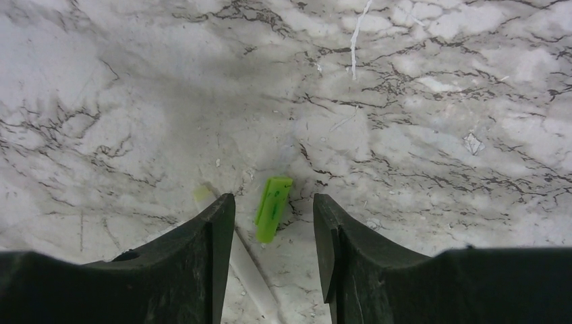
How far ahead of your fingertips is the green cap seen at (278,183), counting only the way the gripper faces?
About 0.7 inches.

